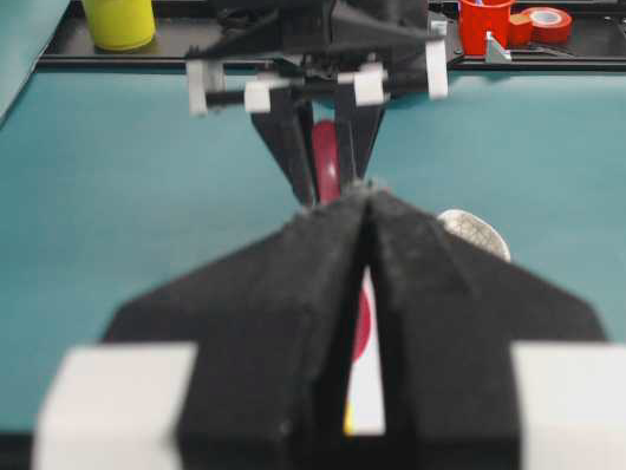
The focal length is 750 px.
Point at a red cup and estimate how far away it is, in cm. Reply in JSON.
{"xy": [486, 18], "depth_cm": 84.0}
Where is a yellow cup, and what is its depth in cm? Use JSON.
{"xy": [115, 0], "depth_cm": 82.3}
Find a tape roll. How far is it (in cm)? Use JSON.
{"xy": [549, 21], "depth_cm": 89.6}
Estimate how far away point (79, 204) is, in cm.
62.0
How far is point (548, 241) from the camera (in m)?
0.586
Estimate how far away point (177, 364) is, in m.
0.061
